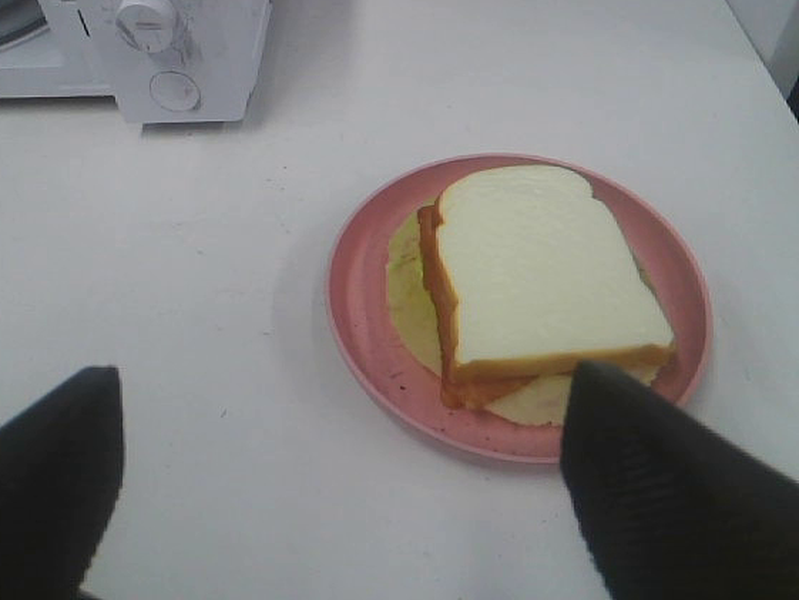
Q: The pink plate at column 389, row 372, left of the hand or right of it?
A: Right.
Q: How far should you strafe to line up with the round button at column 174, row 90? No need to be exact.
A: 11 cm to the left.
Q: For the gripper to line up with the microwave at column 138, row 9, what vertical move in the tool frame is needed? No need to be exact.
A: 4 cm up.
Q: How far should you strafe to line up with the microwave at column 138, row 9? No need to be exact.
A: 12 cm to the left.
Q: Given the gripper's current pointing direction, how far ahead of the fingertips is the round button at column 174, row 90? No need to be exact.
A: 41 cm.
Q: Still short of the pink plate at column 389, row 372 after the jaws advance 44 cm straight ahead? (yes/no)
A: No.
